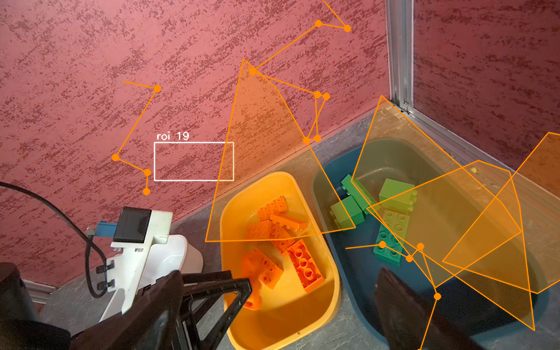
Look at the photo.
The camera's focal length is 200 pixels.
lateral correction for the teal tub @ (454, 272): right
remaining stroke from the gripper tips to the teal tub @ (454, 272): 9.4 centimeters
